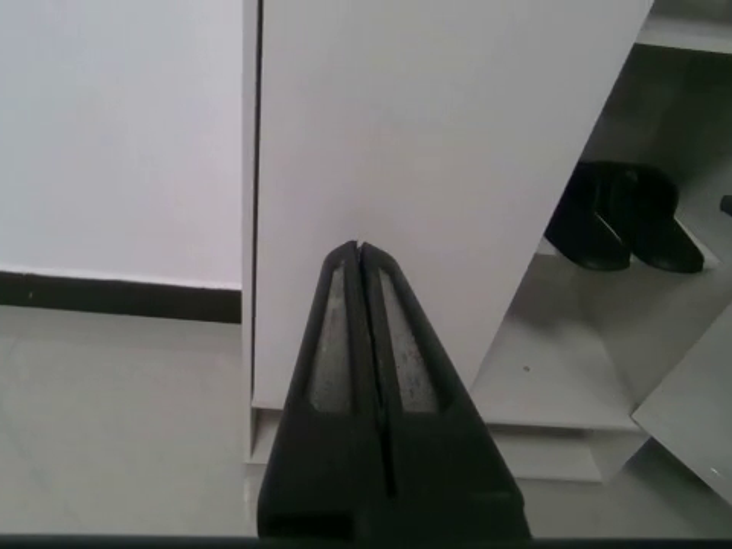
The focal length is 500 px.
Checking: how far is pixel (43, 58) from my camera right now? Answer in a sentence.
The camera is 23.4 inches from pixel (43, 58).
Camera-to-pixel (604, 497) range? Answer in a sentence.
That's 31.3 inches.
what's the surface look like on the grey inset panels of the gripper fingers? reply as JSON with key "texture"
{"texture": "speckled"}
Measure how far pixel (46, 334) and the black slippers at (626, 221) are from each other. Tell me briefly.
About 34.1 inches, straight-line.
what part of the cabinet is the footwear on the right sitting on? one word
Shelf
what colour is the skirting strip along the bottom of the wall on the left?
Black
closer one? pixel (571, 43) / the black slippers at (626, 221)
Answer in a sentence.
That would be pixel (571, 43).
